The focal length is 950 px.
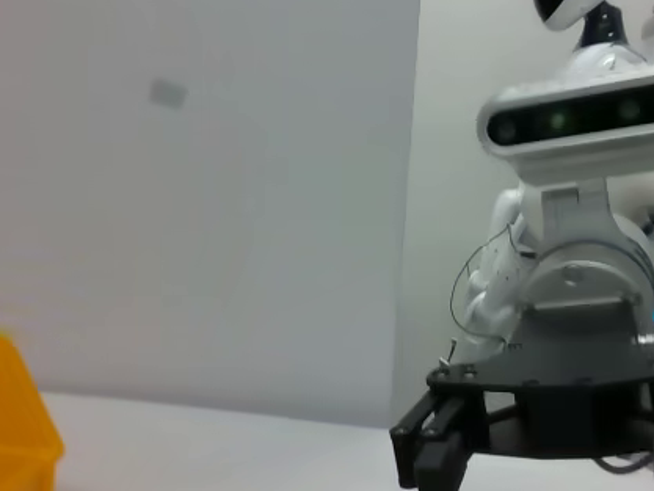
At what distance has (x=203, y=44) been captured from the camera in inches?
30.47

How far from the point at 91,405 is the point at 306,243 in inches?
8.67

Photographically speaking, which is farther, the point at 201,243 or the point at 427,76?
the point at 427,76

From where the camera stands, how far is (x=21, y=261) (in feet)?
2.664

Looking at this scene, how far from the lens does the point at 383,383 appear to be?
31.62 inches

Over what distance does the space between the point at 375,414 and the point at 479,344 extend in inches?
46.16

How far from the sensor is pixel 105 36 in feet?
2.554

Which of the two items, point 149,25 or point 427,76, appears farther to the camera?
point 427,76

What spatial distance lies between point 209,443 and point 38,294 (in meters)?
0.220

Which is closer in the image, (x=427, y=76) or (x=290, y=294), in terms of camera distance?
(x=290, y=294)

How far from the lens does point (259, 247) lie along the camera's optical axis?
0.795 meters

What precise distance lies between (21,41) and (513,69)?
1.835 m

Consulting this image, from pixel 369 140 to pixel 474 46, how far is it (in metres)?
1.765

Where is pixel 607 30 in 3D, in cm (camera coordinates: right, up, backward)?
(58.4, 45.0, -203.2)

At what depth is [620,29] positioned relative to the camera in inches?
80.27

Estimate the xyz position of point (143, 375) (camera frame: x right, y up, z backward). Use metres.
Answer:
(-0.158, -0.112, -0.819)

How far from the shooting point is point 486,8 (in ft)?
8.001

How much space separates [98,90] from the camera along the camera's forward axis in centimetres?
78.6

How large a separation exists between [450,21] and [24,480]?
2.156m

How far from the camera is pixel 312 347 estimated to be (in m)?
0.804

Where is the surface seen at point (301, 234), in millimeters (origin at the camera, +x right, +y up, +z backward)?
(-21, 9, -790)
